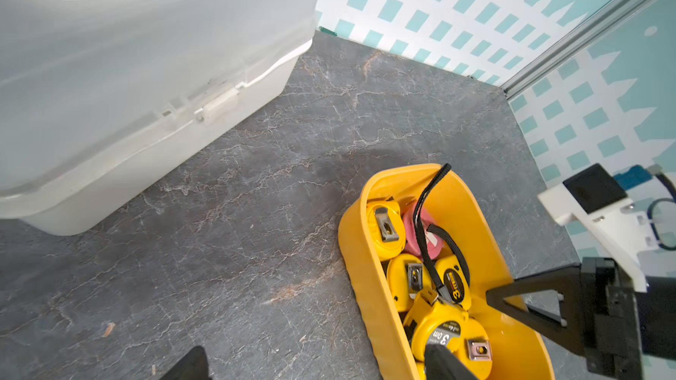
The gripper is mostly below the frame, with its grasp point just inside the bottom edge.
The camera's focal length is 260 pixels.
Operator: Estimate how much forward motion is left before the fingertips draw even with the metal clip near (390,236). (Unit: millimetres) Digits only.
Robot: 161
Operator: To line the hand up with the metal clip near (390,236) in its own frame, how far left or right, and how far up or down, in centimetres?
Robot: right 7.8; down 4.5
